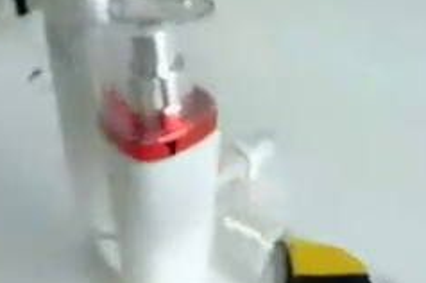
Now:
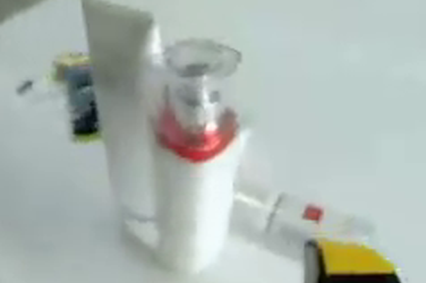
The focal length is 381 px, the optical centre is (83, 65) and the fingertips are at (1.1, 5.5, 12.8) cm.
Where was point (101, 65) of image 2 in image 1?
[54, 27]
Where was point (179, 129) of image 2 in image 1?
[128, 107]
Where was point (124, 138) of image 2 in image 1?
[76, 122]
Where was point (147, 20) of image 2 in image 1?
out of view
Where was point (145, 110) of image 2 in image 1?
[91, 81]
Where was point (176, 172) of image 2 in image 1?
[127, 167]
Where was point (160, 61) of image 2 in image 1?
[103, 13]
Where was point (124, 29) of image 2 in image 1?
out of view
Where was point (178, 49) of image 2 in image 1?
out of view
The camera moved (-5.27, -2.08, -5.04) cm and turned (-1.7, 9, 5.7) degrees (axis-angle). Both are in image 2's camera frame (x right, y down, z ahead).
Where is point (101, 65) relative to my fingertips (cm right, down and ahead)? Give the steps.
In image 1: (54, 27)
Lens distortion: small
With the camera's turn undone = (54, 27) rotated by (1.7, -9, -5.7) degrees = (-12, 21)
Parallax in x = -12 - 101 = -113 px
Pixels from centre = -12 - 83 = -95 px
Depth = (focal length · move right - pixels from centre · move ahead) / parallax = (381 · (-5.27) - (-95) · (-5.04)) / (-113) = (-2007.87 - 478.8) / (-113) = -2486.67 / (-113) = 22.0 cm
Right of the camera = (x - centre x) · depth / focal length = (101 - 83) · 22.0 / 381 = 1.0 cm
Down from the camera = (y - centre y) · depth / focal length = (65 - 65) · 22.0 / 381 = 0.0 cm
Offset = (right, down, depth) - fingertips = (1.0, 0.0, 22.0) - (1.1, 5.5, 12.8) = (-0.1, -5.5, 9.2) cm
If I closed now, would that point be between the fingertips? no
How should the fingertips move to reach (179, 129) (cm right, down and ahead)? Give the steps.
In image 1: (128, 107)
Lens distortion: small
With the camera's turn undone = (128, 107) rotated by (1.7, -9, -5.7) degrees = (71, 94)
Parallax in x = 71 - 179 = -108 px
Pixels from centre = 71 - 83 = -12 px
Depth = (focal length · move right - pixels from centre · move ahead) / parallax = (381 · (-5.27) - (-12) · (-5.04)) / (-108) = (-2007.87 - 60.48) / (-108) = -2068.35 / (-108) = 19.2 cm
Right of the camera ≈ 5.0 cm
Down from the camera ≈ 3.3 cm
Offset = (right, down, depth) - fingertips = (5.0, 3.3, 19.2) - (1.1, 5.5, 12.8) = (3.9, -2.2, 6.4) cm
If I closed now, would that point be between the fingertips? no
